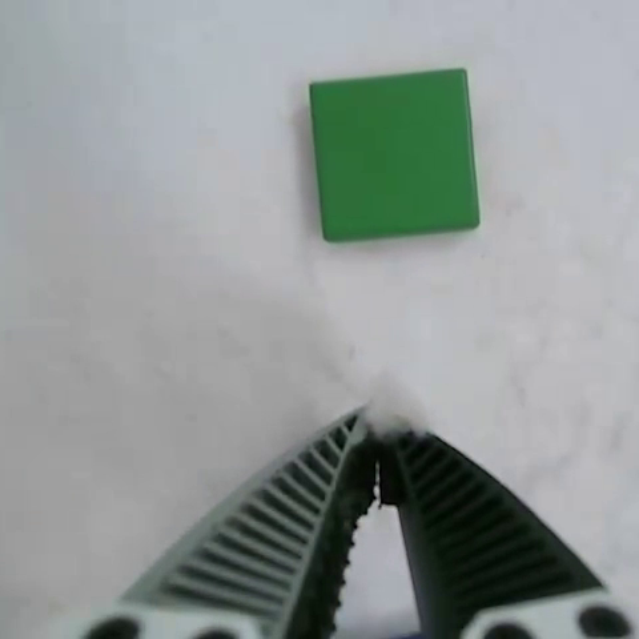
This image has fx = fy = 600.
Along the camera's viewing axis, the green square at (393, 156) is 0.13 m out.
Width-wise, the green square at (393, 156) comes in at 0.04 m.
